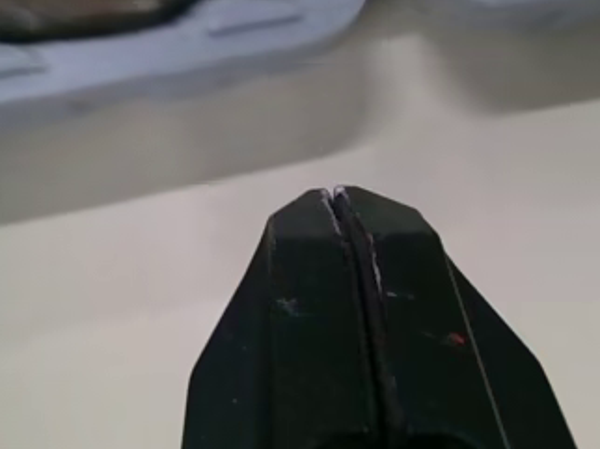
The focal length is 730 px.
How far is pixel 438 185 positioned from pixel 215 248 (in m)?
0.042

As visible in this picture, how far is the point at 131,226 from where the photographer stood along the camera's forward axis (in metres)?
0.127

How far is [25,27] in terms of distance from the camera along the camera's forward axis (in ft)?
0.388

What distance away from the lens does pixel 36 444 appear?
0.394 ft

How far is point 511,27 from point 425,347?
0.287ft

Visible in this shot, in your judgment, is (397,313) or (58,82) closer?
(397,313)

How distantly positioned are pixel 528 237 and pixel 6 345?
0.306 ft

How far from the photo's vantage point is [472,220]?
0.442ft

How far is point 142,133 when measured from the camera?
5.04 inches

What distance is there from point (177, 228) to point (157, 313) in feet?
0.049

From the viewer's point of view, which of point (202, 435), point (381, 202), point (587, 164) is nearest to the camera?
point (202, 435)

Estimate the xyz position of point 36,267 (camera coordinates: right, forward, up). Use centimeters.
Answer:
(-4.5, 12.4, -0.7)

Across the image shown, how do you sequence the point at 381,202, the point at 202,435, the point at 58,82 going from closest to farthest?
the point at 202,435 → the point at 381,202 → the point at 58,82

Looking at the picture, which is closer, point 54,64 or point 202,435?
point 202,435

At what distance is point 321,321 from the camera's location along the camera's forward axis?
0.220ft

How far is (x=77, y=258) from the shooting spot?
12.5 centimetres

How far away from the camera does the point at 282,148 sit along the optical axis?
5.16 inches

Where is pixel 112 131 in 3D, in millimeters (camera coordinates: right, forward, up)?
(-33, 127, 17)

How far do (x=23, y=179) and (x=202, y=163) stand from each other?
0.031 metres

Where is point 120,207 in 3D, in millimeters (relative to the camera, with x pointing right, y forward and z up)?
(-31, 127, 3)

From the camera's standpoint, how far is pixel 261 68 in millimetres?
124

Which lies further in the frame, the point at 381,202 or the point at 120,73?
the point at 120,73
